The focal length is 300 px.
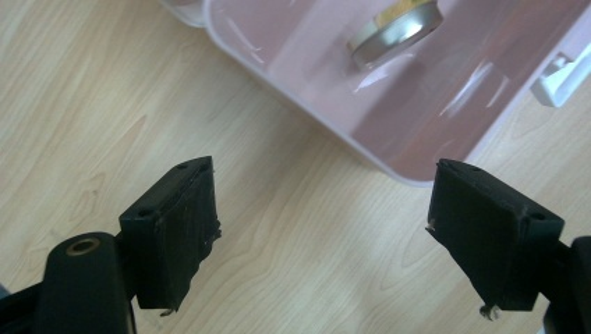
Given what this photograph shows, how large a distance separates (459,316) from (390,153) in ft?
0.526

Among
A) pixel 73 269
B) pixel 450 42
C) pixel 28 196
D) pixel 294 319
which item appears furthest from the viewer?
pixel 28 196

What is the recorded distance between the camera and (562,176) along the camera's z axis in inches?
10.27

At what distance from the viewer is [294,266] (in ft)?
0.933

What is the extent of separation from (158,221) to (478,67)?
0.287 m

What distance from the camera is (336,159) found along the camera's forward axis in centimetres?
27.8

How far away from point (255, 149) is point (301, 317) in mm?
165

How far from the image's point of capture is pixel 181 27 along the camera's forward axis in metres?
0.289

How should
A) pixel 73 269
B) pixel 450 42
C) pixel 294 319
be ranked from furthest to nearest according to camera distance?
pixel 294 319, pixel 450 42, pixel 73 269

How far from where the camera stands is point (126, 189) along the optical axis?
29.9 cm

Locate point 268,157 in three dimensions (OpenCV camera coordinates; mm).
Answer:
(-26, -9, 284)

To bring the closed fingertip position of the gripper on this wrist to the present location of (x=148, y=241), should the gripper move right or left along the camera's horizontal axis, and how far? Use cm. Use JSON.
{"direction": "left", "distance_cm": 4.2}

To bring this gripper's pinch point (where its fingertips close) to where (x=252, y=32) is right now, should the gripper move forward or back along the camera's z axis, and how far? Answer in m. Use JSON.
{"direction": "forward", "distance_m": 0.094}

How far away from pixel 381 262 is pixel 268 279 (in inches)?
4.20

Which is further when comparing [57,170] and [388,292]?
[57,170]

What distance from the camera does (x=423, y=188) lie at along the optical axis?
0.272 meters

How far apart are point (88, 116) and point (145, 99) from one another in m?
0.063

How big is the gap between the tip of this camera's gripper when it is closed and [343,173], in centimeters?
16.8

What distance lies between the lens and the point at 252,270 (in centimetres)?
28.8

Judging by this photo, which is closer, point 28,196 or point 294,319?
point 294,319

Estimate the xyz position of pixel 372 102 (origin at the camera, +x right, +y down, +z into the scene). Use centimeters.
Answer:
(7.0, -5.9, 27.2)

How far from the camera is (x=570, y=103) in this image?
0.259 m

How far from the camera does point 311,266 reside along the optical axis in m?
0.283

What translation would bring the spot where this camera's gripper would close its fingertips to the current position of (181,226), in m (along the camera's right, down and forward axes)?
(-0.038, 0.007, -0.039)

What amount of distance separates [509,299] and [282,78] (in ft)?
0.805

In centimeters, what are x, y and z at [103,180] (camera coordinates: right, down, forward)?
(-19.2, 1.3, 30.1)
